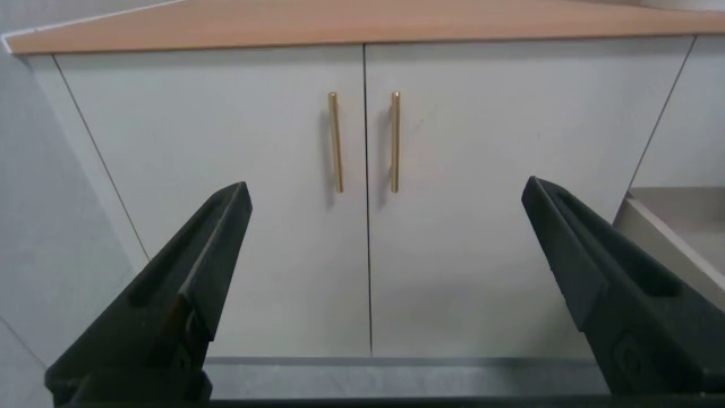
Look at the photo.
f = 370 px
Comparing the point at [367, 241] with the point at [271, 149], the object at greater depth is the point at [367, 241].
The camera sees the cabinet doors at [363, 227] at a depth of 24 inches.
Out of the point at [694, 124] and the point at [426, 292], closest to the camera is the point at [694, 124].
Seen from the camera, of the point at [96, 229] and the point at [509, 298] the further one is the point at [509, 298].
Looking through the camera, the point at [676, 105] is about 19 inches away.
